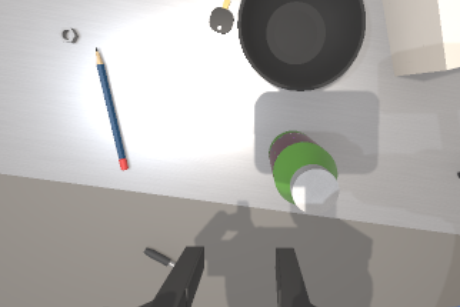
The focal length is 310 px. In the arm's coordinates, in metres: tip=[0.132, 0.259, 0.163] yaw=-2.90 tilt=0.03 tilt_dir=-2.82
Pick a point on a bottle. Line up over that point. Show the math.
Bottle: at (307, 180)
Where the gripper would land: (247, 164)
Error right in the image ≈ 0.041 m
Error up in the image ≈ 0.020 m (as if seen from straight overhead; perspective puts the point's pixel below the landing spot)
Image right, in the arm's axes = (cos(yaw), sin(yaw)) = (cos(-2.90), sin(-2.90)) = (-0.971, -0.239)
Image up, in the arm's axes = (-sin(yaw), cos(yaw)) = (0.239, -0.971)
Move = error right × image right + error up × image up = 0.041 × (-0.971, -0.239) + 0.020 × (0.239, -0.971) = (-0.035, -0.029) m
New position = tip + move = (0.132, 0.259) + (-0.035, -0.029) = (0.097, 0.230) m
Length of the move = √((-0.035)² + (-0.029)²) = 0.045 m
Lined up already (within 0.02 m)? 0.045 ≥ 0.02, so no
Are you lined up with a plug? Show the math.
Plug: at (159, 257)
Where the gripper would land: (247, 164)
Error right in the image ≈ -0.093 m
Error up in the image ≈ -0.102 m
Image right, in the arm's axes = (cos(yaw), sin(yaw)) = (cos(-2.90), sin(-2.90)) = (-0.971, -0.239)
Image up, in the arm's axes = (-sin(yaw), cos(yaw)) = (0.239, -0.971)
Move = error right × image right + error up × image up = -0.093 × (-0.971, -0.239) + (-0.102) × (0.239, -0.971) = (0.066, 0.121) m
New position = tip + move = (0.132, 0.259) + (0.066, 0.121) = (0.198, 0.380) m
Length of the move = √(0.066² + 0.121²) = 0.138 m
Lined up (within 0.02 m)? 0.138 ≥ 0.02, so no
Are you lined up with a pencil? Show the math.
Pencil: at (110, 112)
Where the gripper would land: (247, 164)
Error right in the image ≈ -0.133 m
Error up in the image ≈ 0.053 m
Image right, in the arm's axes = (cos(yaw), sin(yaw)) = (cos(-2.90), sin(-2.90)) = (-0.971, -0.239)
Image up, in the arm's axes = (-sin(yaw), cos(yaw)) = (0.239, -0.971)
Move = error right × image right + error up × image up = -0.133 × (-0.971, -0.239) + 0.053 × (0.239, -0.971) = (0.142, -0.020) m
New position = tip + move = (0.132, 0.259) + (0.142, -0.020) = (0.274, 0.239) m
Length of the move = √(0.142² + (-0.020)²) = 0.143 m
Lined up (within 0.02 m)? 0.143 ≥ 0.02, so no
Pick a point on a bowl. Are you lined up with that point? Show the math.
Bowl: at (302, 22)
Where the gripper would land: (247, 164)
Error right in the image ≈ 0.051 m
Error up in the image ≈ 0.139 m
Image right, in the arm's axes = (cos(yaw), sin(yaw)) = (cos(-2.90), sin(-2.90)) = (-0.971, -0.239)
Image up, in the arm's axes = (-sin(yaw), cos(yaw)) = (0.239, -0.971)
Move = error right × image right + error up × image up = 0.051 × (-0.971, -0.239) + 0.139 × (0.239, -0.971) = (-0.016, -0.147) m
New position = tip + move = (0.132, 0.259) + (-0.016, -0.147) = (0.116, 0.112) m
Length of the move = √((-0.016)² + (-0.147)²) = 0.148 m
Lined up (within 0.02 m)? 0.148 ≥ 0.02, so no
